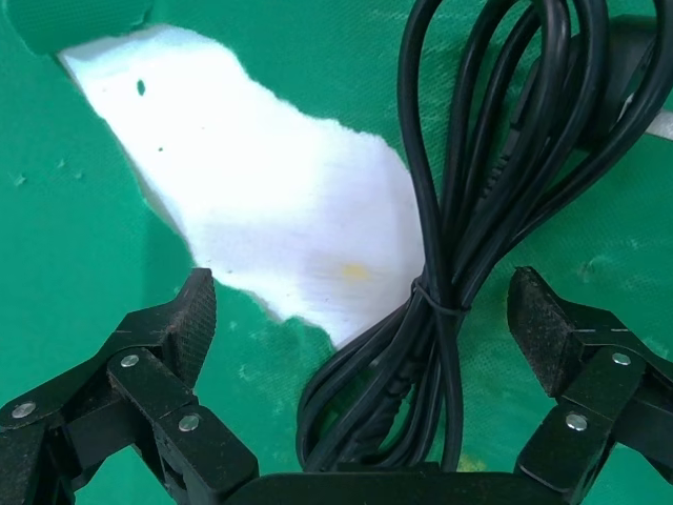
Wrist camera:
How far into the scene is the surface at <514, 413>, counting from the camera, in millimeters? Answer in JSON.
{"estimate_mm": 179}
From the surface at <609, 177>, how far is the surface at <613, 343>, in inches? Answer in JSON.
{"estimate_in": 2.5}
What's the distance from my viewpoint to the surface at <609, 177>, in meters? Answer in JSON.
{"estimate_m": 0.148}
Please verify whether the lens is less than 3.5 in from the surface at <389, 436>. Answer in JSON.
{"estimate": false}
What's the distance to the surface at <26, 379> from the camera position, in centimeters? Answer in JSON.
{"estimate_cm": 22.9}
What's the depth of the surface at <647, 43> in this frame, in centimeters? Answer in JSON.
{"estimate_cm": 11.1}
